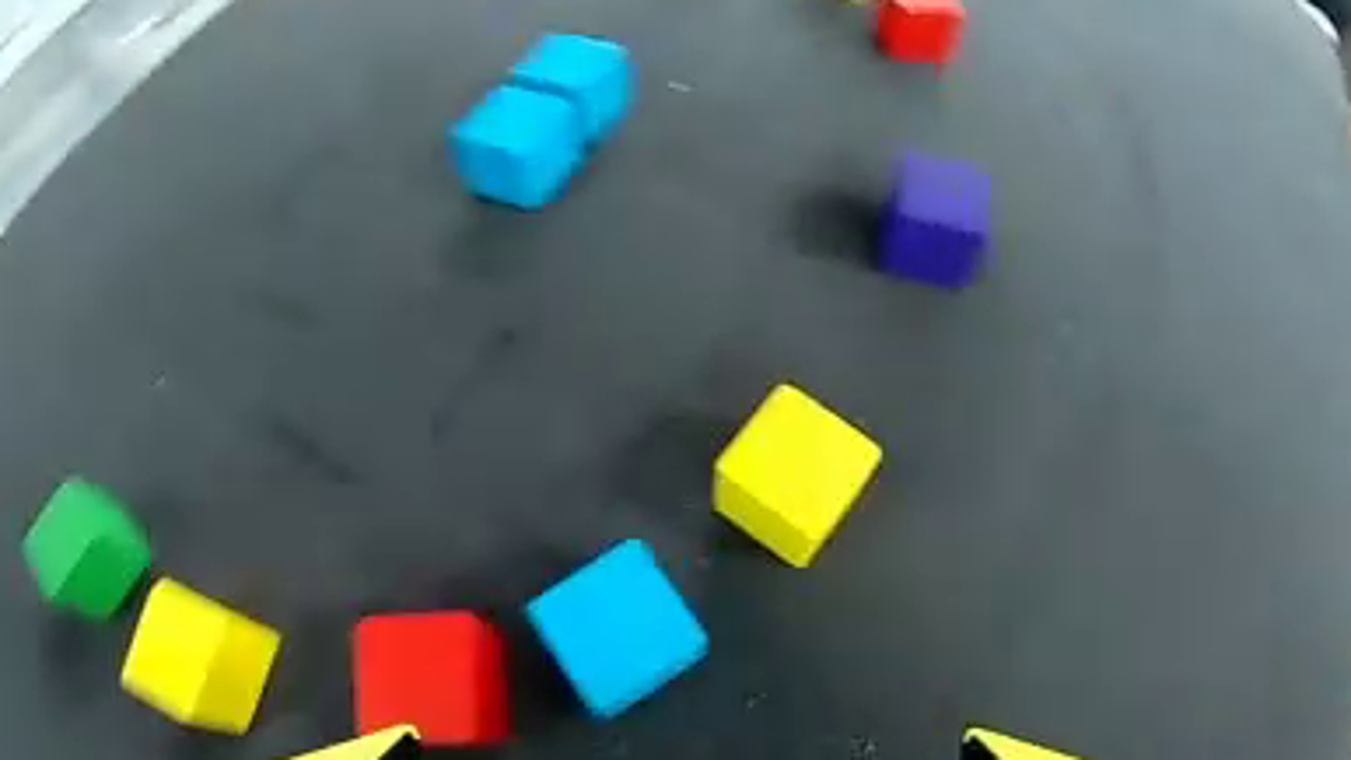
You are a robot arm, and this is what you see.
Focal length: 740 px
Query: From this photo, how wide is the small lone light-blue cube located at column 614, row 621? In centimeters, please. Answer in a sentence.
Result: The small lone light-blue cube located at column 614, row 621 measures 3.2 centimeters across.
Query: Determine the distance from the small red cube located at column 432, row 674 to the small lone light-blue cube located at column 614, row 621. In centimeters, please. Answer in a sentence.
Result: From the small red cube located at column 432, row 674 to the small lone light-blue cube located at column 614, row 621 it is 4.5 centimeters.
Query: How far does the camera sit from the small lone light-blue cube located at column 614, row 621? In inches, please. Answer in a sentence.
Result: The small lone light-blue cube located at column 614, row 621 sits 6.4 inches from the camera.
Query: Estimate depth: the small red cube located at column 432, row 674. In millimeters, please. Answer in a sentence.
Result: From the viewpoint of this photo, the small red cube located at column 432, row 674 is 159 millimeters away.
